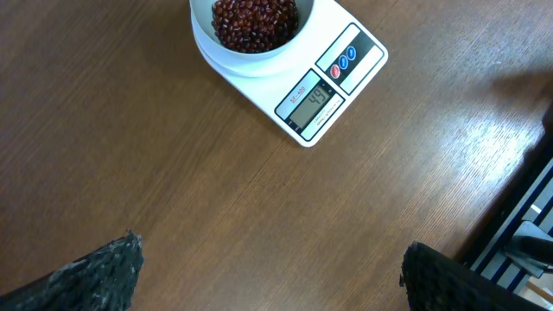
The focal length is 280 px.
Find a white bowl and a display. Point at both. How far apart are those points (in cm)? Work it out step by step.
White bowl: pixel (204, 21), depth ≈ 28.6 cm
Display: pixel (317, 98), depth ≈ 32.9 cm
Offset across the image ≈ 14.1 cm
Depth offset = 32.9 − 28.6 = 4.3 cm
Total distance = √(offset across the image² + depth offset²) = √(14.1² + 4.3²) = 14.7 cm
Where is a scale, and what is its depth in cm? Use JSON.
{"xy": [302, 85], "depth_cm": 32.6}
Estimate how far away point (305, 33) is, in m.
0.316
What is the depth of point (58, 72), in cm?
35.3
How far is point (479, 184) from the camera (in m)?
0.342
